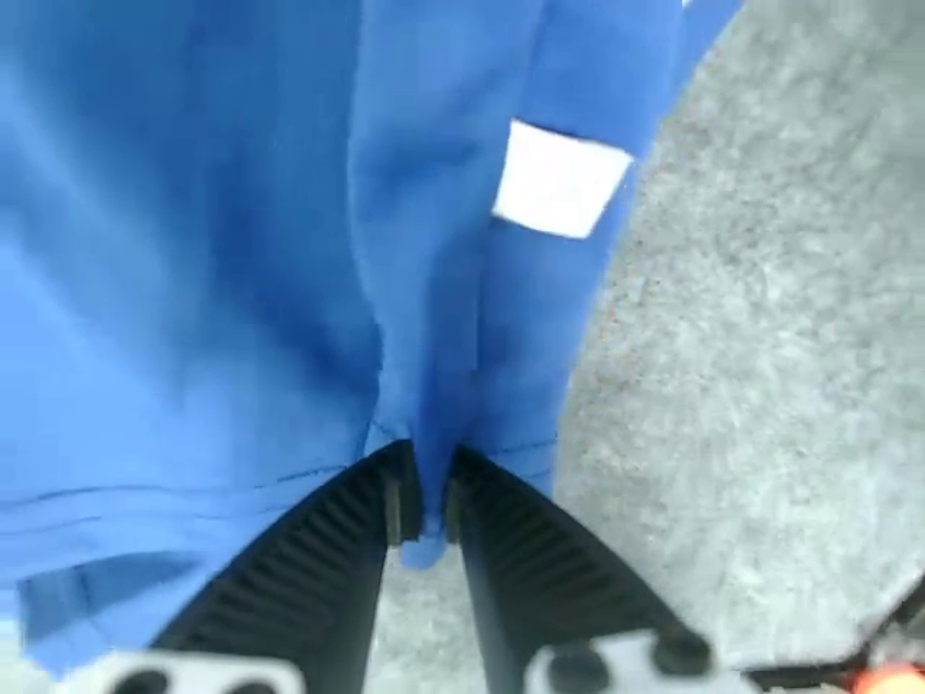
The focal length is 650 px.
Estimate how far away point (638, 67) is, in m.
0.11
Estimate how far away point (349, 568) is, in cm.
9.7
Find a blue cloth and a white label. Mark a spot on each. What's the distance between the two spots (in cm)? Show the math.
Blue cloth: at (265, 282), depth ~ 12.4 cm
White label: at (560, 180), depth ~ 11.8 cm
Difference across the image ~ 5.8 cm
Depth difference = 12.4 - 11.8 = 0.6 cm
Total distance = sqrt(difference across the image**2 + depth difference**2) = sqrt(5.8**2 + 0.6**2) = 5.8 cm
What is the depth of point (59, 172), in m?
0.11
